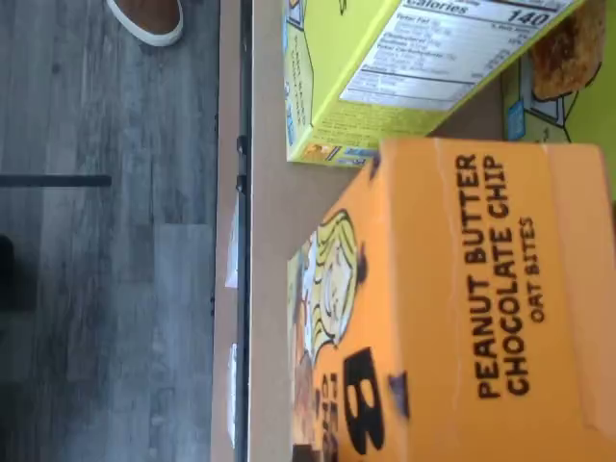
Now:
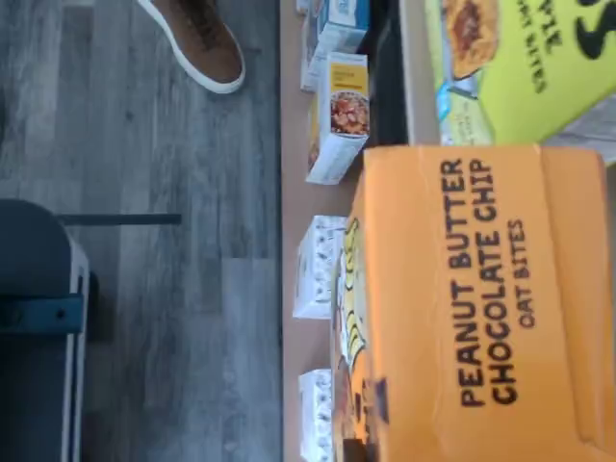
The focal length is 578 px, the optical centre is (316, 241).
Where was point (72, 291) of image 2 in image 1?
out of view
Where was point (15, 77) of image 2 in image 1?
out of view
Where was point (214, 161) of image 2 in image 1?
[147, 119]
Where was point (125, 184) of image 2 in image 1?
[50, 142]
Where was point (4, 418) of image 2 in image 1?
out of view
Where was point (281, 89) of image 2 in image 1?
[220, 42]
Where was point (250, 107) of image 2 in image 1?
[189, 61]
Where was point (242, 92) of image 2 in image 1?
[180, 45]
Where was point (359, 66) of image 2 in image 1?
hidden
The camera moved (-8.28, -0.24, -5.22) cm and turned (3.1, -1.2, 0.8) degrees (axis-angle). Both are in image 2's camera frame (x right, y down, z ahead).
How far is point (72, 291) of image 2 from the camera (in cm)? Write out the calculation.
Same point in image 1: out of view, so can't triangulate
Estimated depth ≈ 64.2 cm
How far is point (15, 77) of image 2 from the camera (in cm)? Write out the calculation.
Same point in image 1: out of view, so can't triangulate
Estimated depth ≈ 106.5 cm
